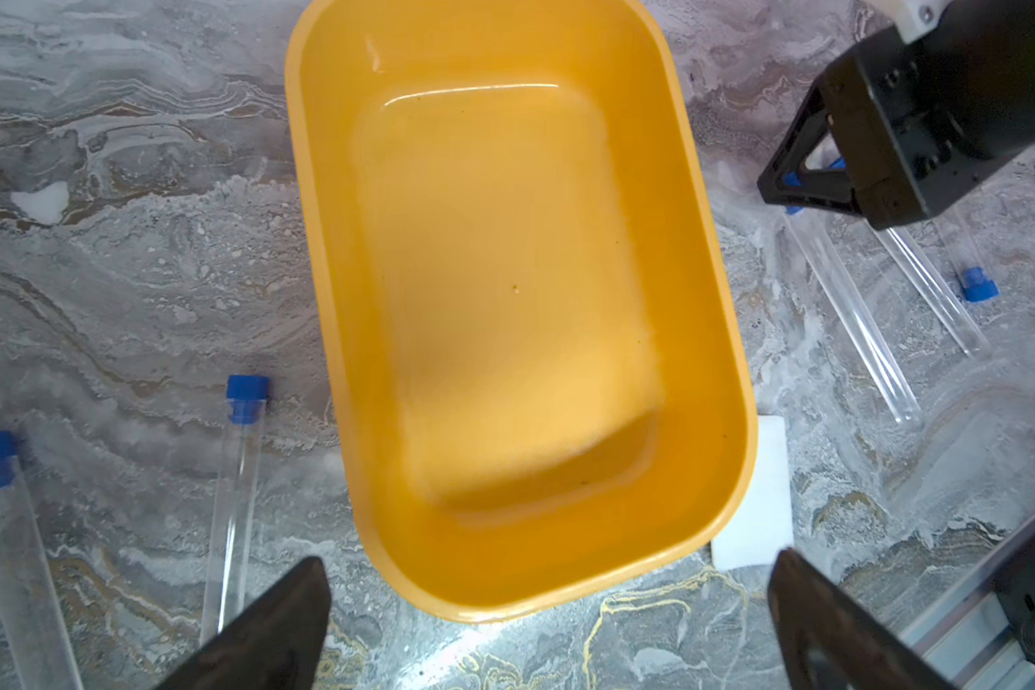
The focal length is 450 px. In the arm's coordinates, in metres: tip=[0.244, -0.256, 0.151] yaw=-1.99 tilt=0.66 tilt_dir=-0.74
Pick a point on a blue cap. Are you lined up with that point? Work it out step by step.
Blue cap: pixel (246, 386)
Going straight down, the gripper lands at: (488, 470)
Offset right in the picture ≈ -0.108 m
Offset up in the picture ≈ 0.039 m
Picture right, in the arm's axes = (cos(yaw), sin(yaw)) = (cos(-1.99), sin(-1.99)) = (-0.407, -0.913)
Picture up, in the arm's axes = (-sin(yaw), cos(yaw)) = (0.913, -0.407)
Move = offset right × picture right + offset up × picture up = -0.108 × (-0.407, -0.913) + 0.039 × (0.913, -0.407) = (0.080, 0.083) m
Target = tip + move = (0.244, -0.256) + (0.080, 0.083) = (0.324, -0.173) m
Distance to move = √(0.080² + 0.083²) = 0.115 m
Lined up (within 0.02 m)? 0.115 ≥ 0.02, so no
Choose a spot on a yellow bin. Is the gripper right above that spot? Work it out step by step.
Yellow bin: pixel (536, 353)
Going straight down, the gripper lands at: (488, 470)
Offset right in the picture ≈ 0.024 m
Offset up in the picture ≈ 0.056 m
Picture right, in the arm's axes = (cos(yaw), sin(yaw)) = (cos(-1.99), sin(-1.99)) = (-0.407, -0.913)
Picture up, in the arm's axes = (-sin(yaw), cos(yaw)) = (0.913, -0.407)
Move = offset right × picture right + offset up × picture up = 0.024 × (-0.407, -0.913) + 0.056 × (0.913, -0.407) = (0.041, -0.045) m
Target = tip + move = (0.244, -0.256) + (0.041, -0.045) = (0.285, -0.301) m
Distance to move = √(0.041² + (-0.045)²) = 0.061 m
Lined up (within 0.02 m)? 0.061 ≥ 0.02, so no
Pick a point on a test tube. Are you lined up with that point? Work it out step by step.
Test tube: pixel (37, 625)
Going straight down, the gripper lands at: (488, 470)
Offset right in the picture ≈ -0.182 m
Offset up in the picture ≈ -0.051 m
Picture right, in the arm's axes = (cos(yaw), sin(yaw)) = (cos(-1.99), sin(-1.99)) = (-0.407, -0.913)
Picture up, in the arm's axes = (-sin(yaw), cos(yaw)) = (0.913, -0.407)
Move = offset right × picture right + offset up × picture up = -0.182 × (-0.407, -0.913) + (-0.051) × (0.913, -0.407) = (0.028, 0.187) m
Target = tip + move = (0.244, -0.256) + (0.028, 0.187) = (0.272, -0.069) m
Distance to move = √(0.028² + 0.187²) = 0.189 m
Lined up (within 0.02 m)? 0.189 ≥ 0.02, so no
